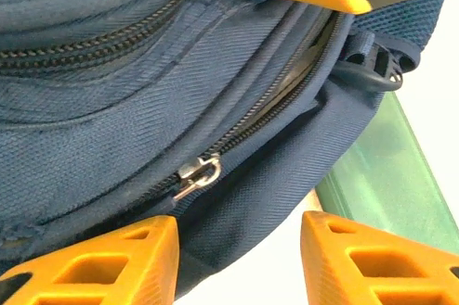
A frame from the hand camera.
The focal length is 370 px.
On the horizontal axis of the image, the gripper is positioned relative to the backpack at (122, 89) on the right.
Looking at the zipper at (122, 38), you'd find the gripper off to the right in this shot.
The way the backpack at (122, 89) must go, vertically in the frame, to land at the zipper at (122, 38) is up.
